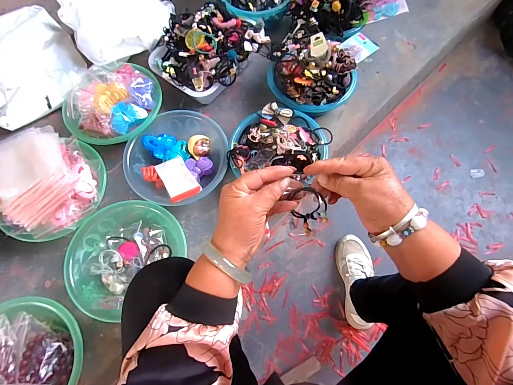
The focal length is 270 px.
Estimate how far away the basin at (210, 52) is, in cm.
72.7
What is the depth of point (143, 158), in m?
0.631
